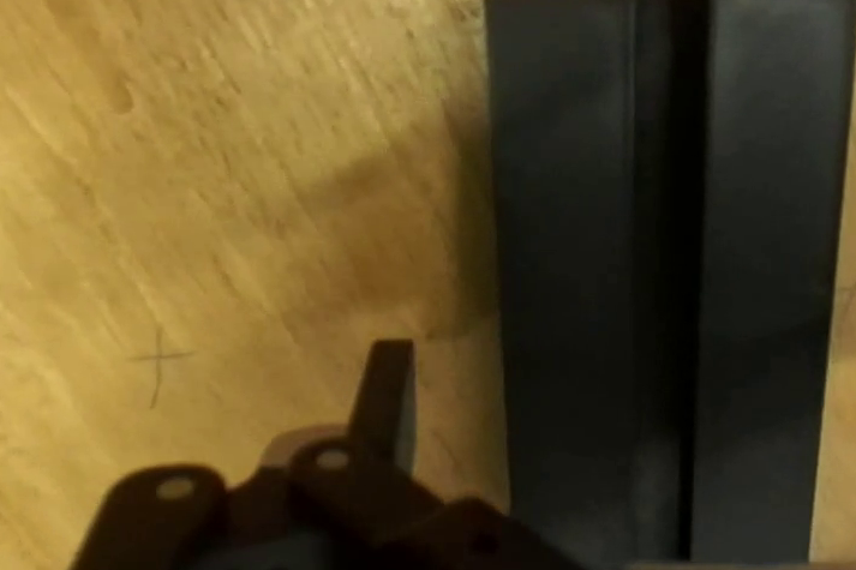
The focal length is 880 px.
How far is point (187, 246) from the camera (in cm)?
17.8
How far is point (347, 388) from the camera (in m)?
0.190
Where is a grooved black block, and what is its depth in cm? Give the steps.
Location: (671, 84)
Edge pixels: (499, 281), (833, 266)
Size in the image = √((833 − 499)² + (281 − 266)²) = 334 px
Physical size ≈ 6.1 cm
Distance from the camera = focal length × physical size ÷ size in the image = 880 × 6.1 ÷ 334 = 16.1 cm
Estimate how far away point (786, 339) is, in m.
0.165
